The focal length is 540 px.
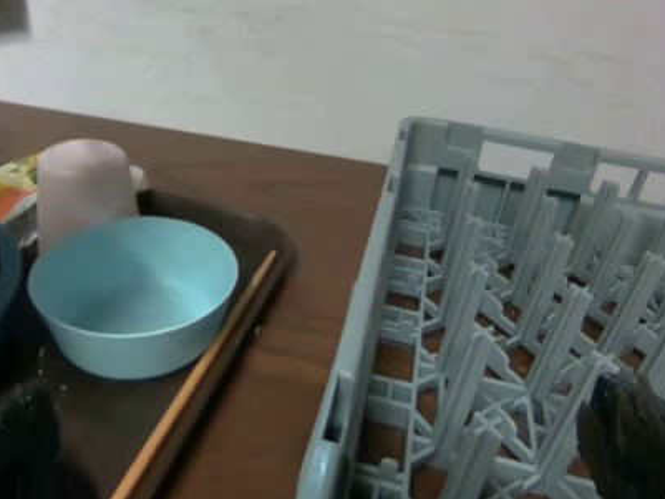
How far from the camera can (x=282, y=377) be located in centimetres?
32.2

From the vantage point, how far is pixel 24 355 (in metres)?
0.30

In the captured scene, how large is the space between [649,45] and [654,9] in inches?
1.30

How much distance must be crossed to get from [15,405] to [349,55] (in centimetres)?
53.5

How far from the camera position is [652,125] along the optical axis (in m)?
0.56

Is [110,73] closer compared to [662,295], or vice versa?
[662,295]

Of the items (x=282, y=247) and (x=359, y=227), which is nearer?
(x=282, y=247)

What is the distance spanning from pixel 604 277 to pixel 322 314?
0.21 m

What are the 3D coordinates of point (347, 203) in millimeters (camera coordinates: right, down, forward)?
(14, -45, 522)

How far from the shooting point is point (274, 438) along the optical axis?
0.28 m

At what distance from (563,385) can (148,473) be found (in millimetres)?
230

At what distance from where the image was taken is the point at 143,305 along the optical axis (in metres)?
0.35

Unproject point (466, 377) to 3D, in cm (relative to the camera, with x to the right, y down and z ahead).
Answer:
(6.3, 6.0, 26.0)

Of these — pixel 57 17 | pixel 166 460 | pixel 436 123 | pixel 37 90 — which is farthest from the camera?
pixel 37 90

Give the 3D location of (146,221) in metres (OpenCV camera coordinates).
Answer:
(-0.126, -0.019, 0.359)

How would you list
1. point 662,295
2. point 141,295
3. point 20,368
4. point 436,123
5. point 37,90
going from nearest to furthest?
point 20,368, point 141,295, point 662,295, point 436,123, point 37,90

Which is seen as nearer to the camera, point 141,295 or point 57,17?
point 141,295

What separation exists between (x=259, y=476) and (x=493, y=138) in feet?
1.09

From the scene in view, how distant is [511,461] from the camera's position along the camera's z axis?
0.878 ft

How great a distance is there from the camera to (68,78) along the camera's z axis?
24.43 inches

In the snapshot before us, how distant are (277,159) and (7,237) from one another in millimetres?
319

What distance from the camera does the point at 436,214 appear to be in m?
0.49

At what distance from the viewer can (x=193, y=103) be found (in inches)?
24.17
